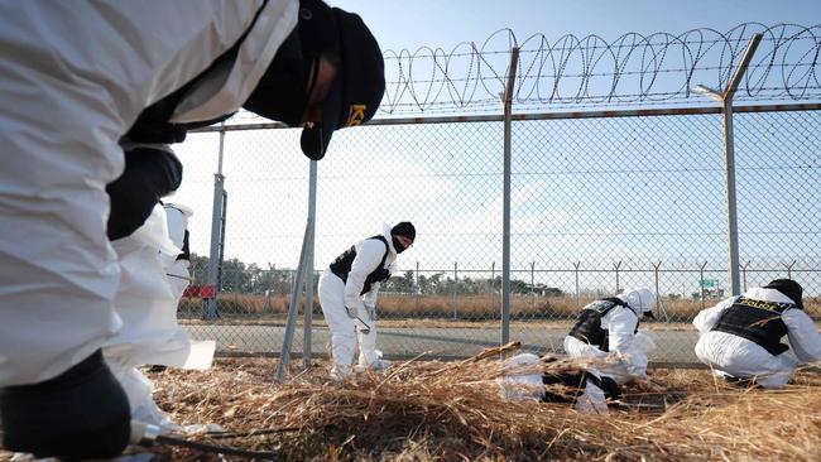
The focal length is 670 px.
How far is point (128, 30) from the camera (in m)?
1.956
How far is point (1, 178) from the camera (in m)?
1.834
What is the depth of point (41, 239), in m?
1.865
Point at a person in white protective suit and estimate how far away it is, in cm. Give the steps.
Pixel: (153, 309)
Edge pixels: (148, 423), (158, 206)
Span in the image = sqrt((158 - 148)^2 + (423 - 206)^2) = 217 px
Actual span: about 96.9 cm
Distance = focal length * actual span / span in the image = 670 * 96.9 / 217 = 299.2 cm
